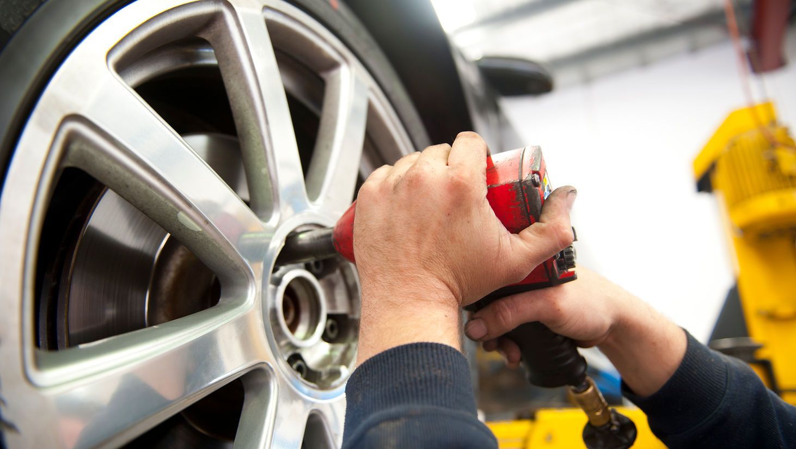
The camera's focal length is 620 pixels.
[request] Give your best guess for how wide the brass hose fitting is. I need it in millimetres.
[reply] 22
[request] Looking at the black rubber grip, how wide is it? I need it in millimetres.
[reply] 48
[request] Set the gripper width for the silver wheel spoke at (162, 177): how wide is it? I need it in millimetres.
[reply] 53
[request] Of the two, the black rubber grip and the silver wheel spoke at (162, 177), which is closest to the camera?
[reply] silver wheel spoke
